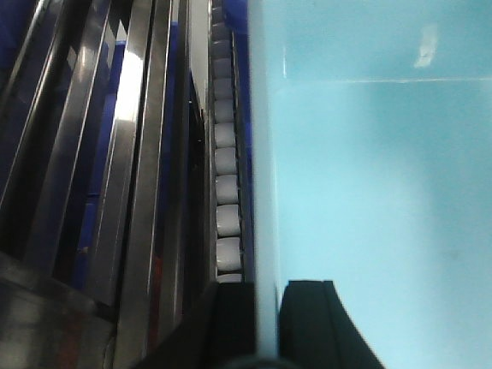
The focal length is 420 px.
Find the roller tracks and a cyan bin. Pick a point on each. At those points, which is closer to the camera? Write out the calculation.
Roller tracks: pixel (228, 184), depth ≈ 42.3 cm
Cyan bin: pixel (400, 223), depth ≈ 20.6 cm
Depths: 20.6 < 42.3
Answer: cyan bin
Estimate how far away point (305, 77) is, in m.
0.236
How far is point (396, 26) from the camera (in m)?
0.225
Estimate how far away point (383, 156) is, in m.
0.211
